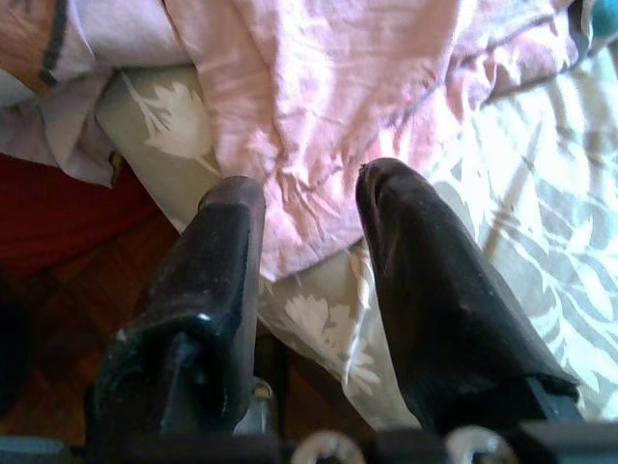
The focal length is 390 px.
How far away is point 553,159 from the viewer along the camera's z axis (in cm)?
28.2

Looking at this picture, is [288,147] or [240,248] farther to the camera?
[288,147]

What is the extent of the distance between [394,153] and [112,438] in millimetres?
234

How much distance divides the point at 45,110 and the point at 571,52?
0.41m

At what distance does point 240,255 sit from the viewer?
0.226 feet

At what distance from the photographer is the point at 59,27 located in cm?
25.2

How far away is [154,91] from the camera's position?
293mm

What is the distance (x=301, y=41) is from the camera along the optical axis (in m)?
0.26

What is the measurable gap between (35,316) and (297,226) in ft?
2.69

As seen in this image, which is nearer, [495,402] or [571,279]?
[495,402]

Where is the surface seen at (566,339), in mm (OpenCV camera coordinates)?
(176, 75, 259)

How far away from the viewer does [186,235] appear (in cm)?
7.4

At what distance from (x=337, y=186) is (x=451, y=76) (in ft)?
0.35

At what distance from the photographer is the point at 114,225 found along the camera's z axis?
793 mm

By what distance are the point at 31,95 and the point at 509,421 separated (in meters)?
0.35

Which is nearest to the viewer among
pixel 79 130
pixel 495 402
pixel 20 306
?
pixel 495 402

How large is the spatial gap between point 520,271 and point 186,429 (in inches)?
10.37

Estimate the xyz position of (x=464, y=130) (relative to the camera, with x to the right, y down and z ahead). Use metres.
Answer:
(0.116, -0.072, 0.282)

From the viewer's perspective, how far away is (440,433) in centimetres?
8.0

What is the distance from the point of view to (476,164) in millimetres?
282

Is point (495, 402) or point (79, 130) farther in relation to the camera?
point (79, 130)

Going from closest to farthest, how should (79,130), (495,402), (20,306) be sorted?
(495,402), (79,130), (20,306)

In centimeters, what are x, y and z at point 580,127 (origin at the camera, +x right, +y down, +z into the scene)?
(20.4, -7.6, 28.5)
